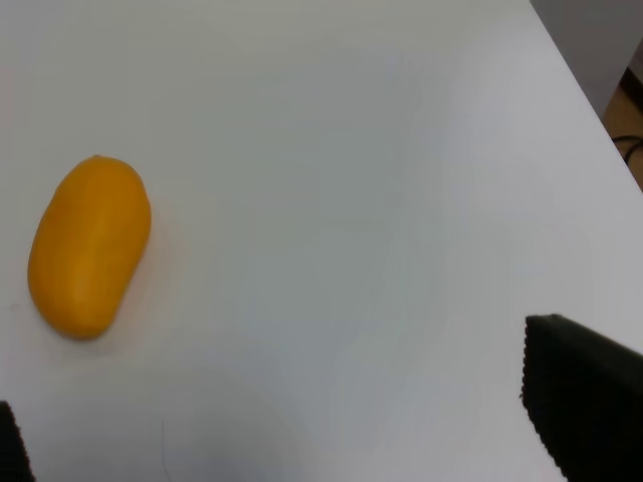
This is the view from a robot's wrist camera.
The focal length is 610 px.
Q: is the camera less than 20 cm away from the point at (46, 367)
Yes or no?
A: No.
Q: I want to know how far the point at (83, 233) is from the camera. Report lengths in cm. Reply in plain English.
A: The point at (83, 233) has a depth from the camera of 34.8 cm.
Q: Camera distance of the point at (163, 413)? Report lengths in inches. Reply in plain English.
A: The point at (163, 413) is at a depth of 13.3 in.
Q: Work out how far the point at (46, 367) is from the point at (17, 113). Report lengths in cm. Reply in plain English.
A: The real-world distance between the point at (46, 367) and the point at (17, 113) is approximately 21.1 cm.
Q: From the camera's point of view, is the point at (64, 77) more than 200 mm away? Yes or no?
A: Yes.
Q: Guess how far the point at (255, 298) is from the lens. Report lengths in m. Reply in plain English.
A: Along the camera's viewing axis, the point at (255, 298) is 0.377 m out.
